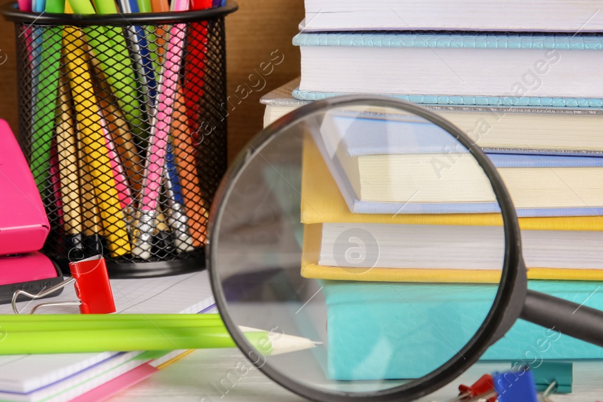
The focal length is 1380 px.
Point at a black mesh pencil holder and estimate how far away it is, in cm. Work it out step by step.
Position in the image: (125, 131)
Edge pixels: (110, 16), (143, 275)
Size in the image = sqrt((143 - 110)**2 + (275 - 16)**2) = 261 px
Real size ~ 10.0 cm
Distance from the camera = focal length * real size / size in the image = 1380 * 10.0 / 261 = 52.9 cm
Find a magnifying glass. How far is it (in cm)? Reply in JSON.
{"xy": [394, 260], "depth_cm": 44.7}
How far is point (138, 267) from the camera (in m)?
0.528
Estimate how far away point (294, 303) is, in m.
0.430
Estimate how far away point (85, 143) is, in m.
0.528
